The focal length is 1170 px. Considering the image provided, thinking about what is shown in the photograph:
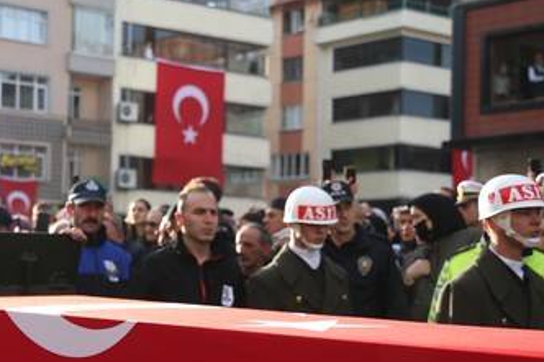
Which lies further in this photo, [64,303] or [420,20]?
[420,20]

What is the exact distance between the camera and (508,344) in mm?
2374

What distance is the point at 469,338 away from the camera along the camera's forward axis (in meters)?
2.54

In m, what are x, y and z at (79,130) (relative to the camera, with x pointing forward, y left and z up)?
(46.57, 7.73, 2.05)

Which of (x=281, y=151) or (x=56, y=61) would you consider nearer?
(x=56, y=61)

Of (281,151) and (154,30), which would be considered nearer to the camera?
(154,30)

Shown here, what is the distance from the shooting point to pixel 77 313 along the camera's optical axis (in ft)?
10.2

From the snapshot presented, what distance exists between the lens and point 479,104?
27602 mm

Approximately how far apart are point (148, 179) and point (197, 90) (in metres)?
19.1

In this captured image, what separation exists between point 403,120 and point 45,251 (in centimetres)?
4861

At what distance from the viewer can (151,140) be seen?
4865cm

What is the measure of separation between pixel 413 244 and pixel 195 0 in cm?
4062

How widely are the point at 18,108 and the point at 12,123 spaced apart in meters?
0.73

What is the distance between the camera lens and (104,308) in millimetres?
3310

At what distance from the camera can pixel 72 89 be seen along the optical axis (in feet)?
155

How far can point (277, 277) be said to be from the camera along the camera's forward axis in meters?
6.49

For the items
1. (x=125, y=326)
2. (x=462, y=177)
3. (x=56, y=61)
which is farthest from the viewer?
(x=56, y=61)

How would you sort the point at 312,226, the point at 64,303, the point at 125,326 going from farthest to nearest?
the point at 312,226 → the point at 64,303 → the point at 125,326

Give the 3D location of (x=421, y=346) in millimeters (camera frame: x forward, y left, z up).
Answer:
(2315, -295, -326)

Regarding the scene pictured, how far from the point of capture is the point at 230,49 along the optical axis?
51700 millimetres

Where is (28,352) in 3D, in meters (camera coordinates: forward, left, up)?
(3.16, 0.67, -0.47)

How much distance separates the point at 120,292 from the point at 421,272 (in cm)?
205

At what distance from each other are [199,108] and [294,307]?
76.6 ft
